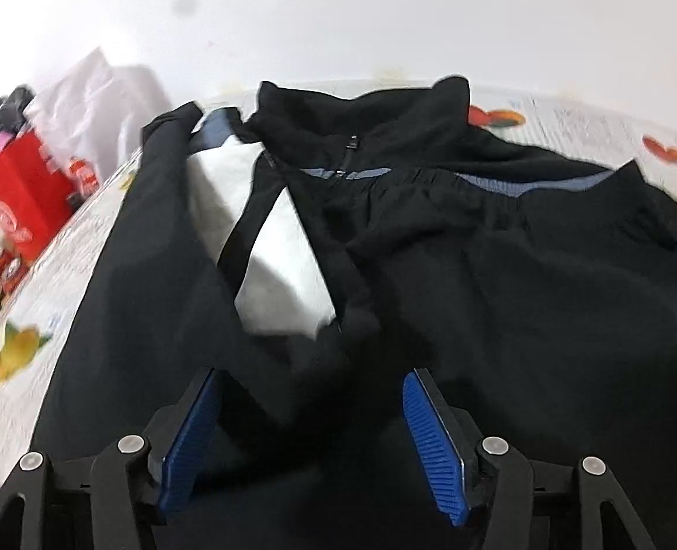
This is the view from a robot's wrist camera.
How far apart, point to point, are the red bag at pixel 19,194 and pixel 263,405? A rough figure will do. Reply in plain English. The Euclidean distance from the red bag at pixel 19,194 to pixel 263,405 measures 77 centimetres.
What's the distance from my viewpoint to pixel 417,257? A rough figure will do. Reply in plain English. The camera is separated from pixel 417,257 by 19 centimetres.
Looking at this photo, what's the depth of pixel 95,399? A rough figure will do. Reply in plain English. Pixel 95,399 lies at roughly 13 centimetres from the camera.
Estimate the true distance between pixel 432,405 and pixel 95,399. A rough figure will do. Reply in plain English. Between pixel 432,405 and pixel 95,399, the distance is 14 centimetres.
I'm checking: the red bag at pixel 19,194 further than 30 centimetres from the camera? yes
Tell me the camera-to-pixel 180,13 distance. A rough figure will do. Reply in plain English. Relative to the camera, pixel 180,13 sits at a depth of 38 centimetres.
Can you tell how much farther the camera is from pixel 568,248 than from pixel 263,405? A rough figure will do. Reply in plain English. Seen from the camera, pixel 568,248 lies further off than pixel 263,405 by about 5 centimetres.
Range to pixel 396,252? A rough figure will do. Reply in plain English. From where the picture was taken, pixel 396,252 is about 20 centimetres away.
